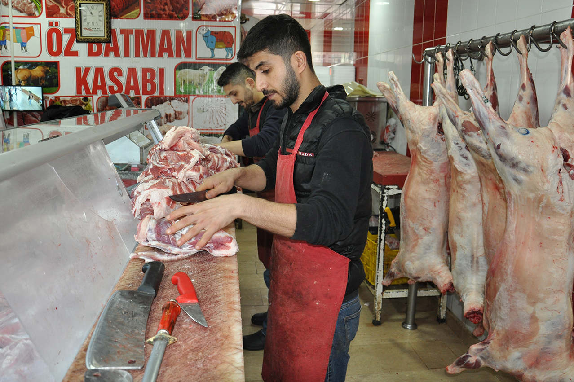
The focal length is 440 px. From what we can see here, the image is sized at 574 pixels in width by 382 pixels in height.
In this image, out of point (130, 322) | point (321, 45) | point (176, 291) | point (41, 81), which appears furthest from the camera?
point (321, 45)

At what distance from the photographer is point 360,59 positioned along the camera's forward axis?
19.4 ft

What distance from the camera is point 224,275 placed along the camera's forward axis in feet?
5.21

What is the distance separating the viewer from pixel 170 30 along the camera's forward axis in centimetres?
567

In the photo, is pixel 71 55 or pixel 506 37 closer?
pixel 506 37

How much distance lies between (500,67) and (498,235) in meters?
1.37

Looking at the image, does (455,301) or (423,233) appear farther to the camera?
(455,301)

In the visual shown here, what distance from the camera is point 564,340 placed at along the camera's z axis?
6.25 ft

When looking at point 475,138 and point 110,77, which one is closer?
point 475,138

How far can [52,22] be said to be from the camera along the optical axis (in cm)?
555

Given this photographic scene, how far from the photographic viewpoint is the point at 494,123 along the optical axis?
1.85 metres

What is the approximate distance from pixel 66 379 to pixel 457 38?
3.43 meters

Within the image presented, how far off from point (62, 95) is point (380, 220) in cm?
456

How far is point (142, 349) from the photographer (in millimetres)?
1108

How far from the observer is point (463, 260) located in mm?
2507

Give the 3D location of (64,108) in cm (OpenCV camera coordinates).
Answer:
(-243, -90, 473)

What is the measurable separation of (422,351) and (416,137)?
1.64m

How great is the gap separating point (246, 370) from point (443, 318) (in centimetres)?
175

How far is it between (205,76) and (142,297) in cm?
487

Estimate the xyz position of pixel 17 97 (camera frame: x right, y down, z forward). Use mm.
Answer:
(-3424, -1188, 5509)

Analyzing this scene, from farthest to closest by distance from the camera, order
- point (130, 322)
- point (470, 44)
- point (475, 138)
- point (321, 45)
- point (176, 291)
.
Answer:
point (321, 45)
point (470, 44)
point (475, 138)
point (176, 291)
point (130, 322)

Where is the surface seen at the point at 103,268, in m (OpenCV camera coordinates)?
(-0.63, 0.26, 1.48)

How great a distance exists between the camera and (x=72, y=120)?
6.45 feet
